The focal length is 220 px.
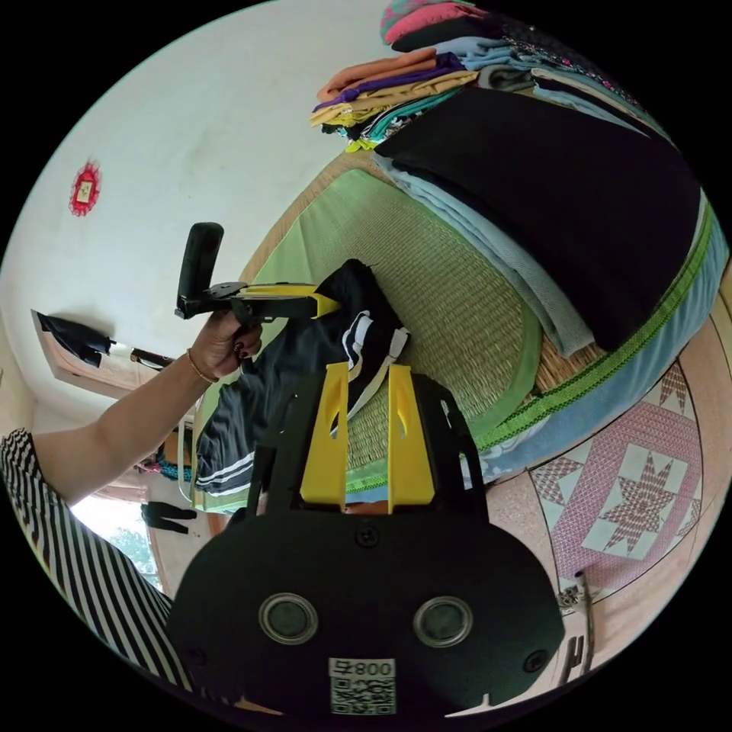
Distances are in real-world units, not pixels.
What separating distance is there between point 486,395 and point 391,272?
0.191 meters

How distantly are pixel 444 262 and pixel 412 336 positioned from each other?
0.094 meters

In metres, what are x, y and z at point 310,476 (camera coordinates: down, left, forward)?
(0.034, 0.020, 0.065)

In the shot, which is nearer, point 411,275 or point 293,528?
point 293,528

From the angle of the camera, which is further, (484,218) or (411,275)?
(411,275)

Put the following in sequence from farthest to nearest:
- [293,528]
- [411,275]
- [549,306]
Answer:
[411,275] > [549,306] > [293,528]

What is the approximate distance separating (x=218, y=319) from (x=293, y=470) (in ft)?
0.780

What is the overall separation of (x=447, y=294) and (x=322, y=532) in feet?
0.717

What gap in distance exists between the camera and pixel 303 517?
0.157ft

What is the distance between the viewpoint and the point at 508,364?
15.2 cm

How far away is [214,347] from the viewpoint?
228 millimetres

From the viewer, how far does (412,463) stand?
0.071 meters

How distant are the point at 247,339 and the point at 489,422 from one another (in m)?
0.281

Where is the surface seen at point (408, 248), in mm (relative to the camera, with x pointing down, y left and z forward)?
(-162, -50, 252)

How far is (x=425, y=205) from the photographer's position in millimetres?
248

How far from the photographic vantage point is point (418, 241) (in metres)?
0.244

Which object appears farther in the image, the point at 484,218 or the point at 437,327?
the point at 437,327

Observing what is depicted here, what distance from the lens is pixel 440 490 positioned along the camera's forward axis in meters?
0.062

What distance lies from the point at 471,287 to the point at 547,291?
8.4 cm

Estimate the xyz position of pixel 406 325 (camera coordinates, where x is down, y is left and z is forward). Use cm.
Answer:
(-5.1, -3.9, 22.7)

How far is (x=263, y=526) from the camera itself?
0.044m

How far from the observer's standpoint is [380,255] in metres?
0.281

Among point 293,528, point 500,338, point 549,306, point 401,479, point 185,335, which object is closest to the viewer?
point 293,528
